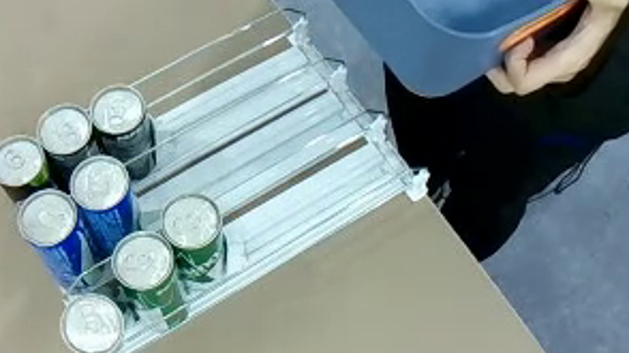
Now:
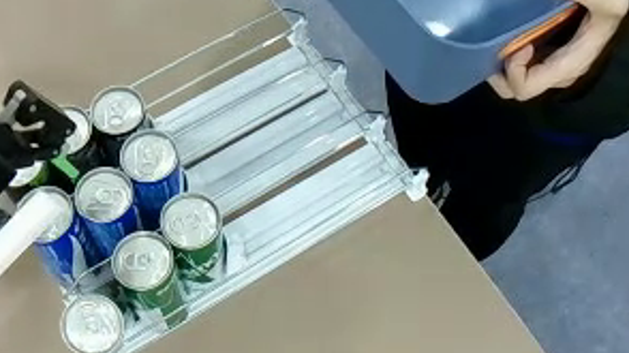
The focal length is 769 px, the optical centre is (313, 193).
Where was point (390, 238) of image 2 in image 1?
[390, 238]
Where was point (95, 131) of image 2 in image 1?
[95, 131]
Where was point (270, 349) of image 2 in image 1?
[270, 349]
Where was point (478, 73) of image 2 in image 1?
[478, 66]
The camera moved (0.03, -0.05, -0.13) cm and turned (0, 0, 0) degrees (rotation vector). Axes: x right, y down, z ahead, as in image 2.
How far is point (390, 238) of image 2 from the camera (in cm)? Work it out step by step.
Match in image 1: (390, 238)
Lens distortion: small
Corrected for the turn = (390, 238) rotated by (0, 0, 0) degrees = (390, 238)
Disparity in x = 390 - 390 = 0 px, too small to triangulate
Estimated depth ≈ 79.5 cm
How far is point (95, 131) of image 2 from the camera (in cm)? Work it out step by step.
Match in image 1: (95, 131)
Lens distortion: too large to triangulate
Estimated depth ≈ 69.5 cm
